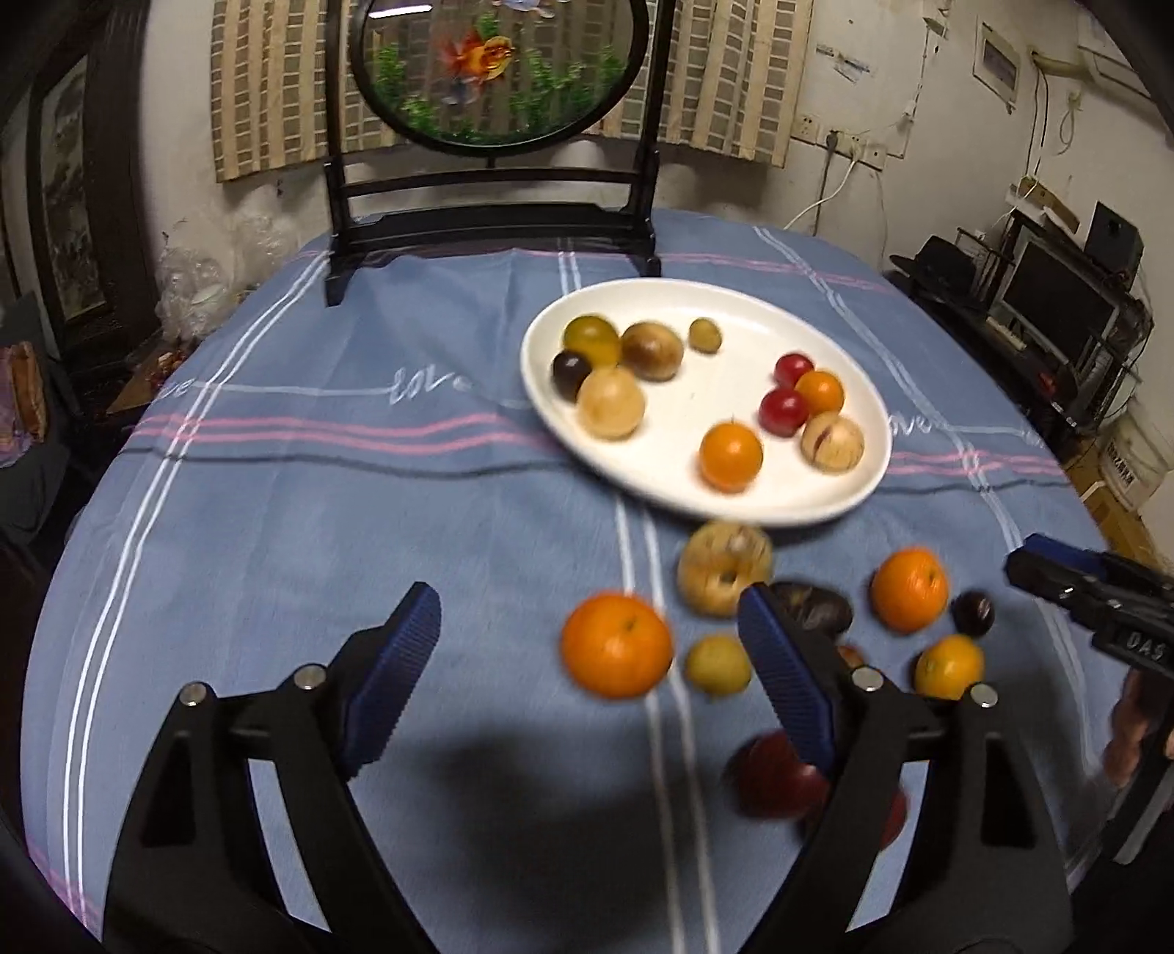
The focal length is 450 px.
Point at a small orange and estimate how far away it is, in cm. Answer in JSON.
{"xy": [731, 448], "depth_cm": 22.8}
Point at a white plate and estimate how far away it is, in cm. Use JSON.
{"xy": [723, 385], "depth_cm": 31.5}
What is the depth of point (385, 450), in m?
0.248
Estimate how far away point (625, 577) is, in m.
0.207
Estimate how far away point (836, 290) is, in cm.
47.0
